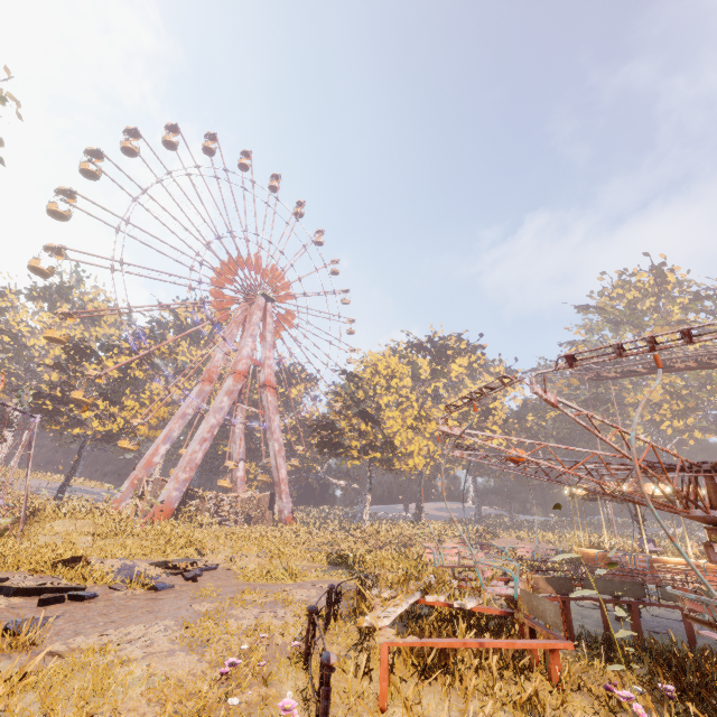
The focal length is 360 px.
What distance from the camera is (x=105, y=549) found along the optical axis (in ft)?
51.2

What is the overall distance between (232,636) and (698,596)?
6.22m

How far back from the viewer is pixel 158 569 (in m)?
12.5

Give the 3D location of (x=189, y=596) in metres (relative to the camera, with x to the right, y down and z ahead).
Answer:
(-4.05, 5.72, 8.62)

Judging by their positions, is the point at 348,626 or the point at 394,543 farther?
the point at 394,543

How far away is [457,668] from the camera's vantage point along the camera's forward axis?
524 centimetres

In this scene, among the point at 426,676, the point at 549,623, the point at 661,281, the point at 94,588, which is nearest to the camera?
the point at 426,676

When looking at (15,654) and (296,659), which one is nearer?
(296,659)

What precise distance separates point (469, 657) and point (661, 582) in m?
20.6

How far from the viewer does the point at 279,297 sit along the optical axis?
5238cm

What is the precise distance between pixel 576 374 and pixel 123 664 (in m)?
44.1

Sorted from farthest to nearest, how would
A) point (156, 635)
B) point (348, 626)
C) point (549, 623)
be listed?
point (348, 626)
point (156, 635)
point (549, 623)

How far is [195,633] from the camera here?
598cm

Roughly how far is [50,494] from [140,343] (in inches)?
801

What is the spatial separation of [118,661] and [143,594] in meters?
6.05

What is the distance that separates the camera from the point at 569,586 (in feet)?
28.3

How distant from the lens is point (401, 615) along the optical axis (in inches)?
312

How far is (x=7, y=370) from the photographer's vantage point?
61031mm

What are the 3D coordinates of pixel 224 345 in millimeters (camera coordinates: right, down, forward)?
(-16583, -1596, 44406)

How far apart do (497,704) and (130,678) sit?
441 centimetres

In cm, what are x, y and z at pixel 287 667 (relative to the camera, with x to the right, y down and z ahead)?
(-100, 435, 505)

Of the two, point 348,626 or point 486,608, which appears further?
point 348,626

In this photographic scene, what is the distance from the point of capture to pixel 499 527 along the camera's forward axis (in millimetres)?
66000
